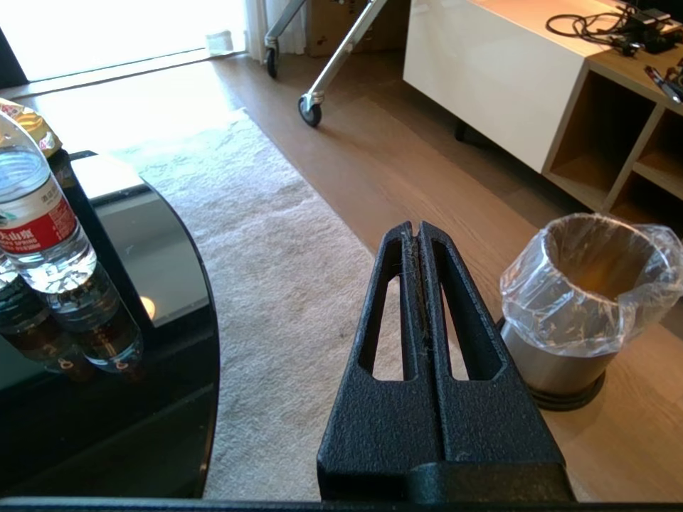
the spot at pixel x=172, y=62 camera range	185.2 cm
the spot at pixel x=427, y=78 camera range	146.4 cm
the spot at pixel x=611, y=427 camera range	82.4 cm
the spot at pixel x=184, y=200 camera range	127.0 cm
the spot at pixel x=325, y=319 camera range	99.6 cm
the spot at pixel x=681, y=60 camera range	91.5 cm
